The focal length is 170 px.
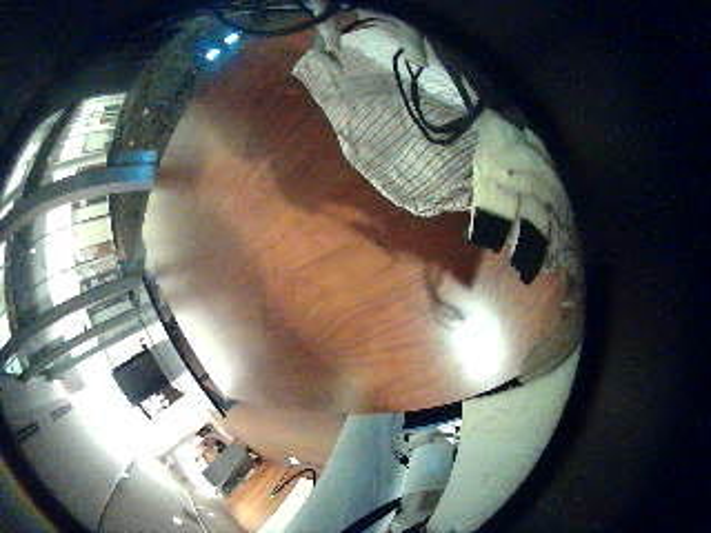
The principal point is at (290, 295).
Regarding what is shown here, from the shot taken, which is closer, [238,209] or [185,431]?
[238,209]

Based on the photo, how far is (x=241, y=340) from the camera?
282mm

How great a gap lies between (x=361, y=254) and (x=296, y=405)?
27.5 cm

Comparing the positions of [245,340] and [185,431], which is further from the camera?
[185,431]

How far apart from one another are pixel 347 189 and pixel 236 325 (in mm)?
247

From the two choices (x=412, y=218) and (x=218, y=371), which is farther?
(x=218, y=371)

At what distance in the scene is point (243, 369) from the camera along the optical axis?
318 mm

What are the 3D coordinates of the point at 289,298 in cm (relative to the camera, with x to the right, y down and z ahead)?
(0.1, 0.4, 19.3)

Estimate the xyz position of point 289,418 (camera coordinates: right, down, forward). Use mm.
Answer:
(7, 1526, 1764)

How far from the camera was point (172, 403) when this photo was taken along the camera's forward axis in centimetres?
424.8

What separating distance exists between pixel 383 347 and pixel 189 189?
0.36 metres

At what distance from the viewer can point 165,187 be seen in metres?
0.27

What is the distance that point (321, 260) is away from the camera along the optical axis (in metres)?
0.16

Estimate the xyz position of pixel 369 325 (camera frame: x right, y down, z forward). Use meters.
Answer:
(0.079, 0.029, 0.153)

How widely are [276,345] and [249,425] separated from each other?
348.8 centimetres

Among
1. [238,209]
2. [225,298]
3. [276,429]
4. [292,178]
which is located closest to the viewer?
[292,178]

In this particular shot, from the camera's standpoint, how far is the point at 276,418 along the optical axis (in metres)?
1.94

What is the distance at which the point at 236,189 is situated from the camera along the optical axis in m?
0.18

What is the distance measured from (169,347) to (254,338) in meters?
0.75

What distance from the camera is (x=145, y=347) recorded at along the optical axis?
9.981 ft

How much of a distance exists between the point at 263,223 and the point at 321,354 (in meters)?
0.17

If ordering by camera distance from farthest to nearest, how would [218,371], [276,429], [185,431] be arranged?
[185,431] > [276,429] > [218,371]

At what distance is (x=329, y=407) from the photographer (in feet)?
0.74
